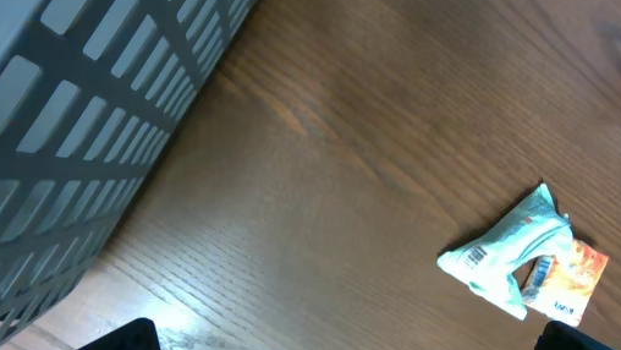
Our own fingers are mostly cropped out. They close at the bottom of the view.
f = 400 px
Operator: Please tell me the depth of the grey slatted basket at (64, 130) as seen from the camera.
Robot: About 14.6 centimeters.
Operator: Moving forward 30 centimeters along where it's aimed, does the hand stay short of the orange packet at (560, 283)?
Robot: Nope.
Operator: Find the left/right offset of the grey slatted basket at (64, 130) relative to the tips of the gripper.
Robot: I'd say 10.4 centimeters to the left.
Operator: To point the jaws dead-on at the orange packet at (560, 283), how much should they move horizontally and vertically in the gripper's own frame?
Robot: It's 19.8 centimeters to the right and 15.3 centimeters down.
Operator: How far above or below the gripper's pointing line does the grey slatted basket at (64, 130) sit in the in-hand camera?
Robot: Estimate: 3.2 centimeters up.
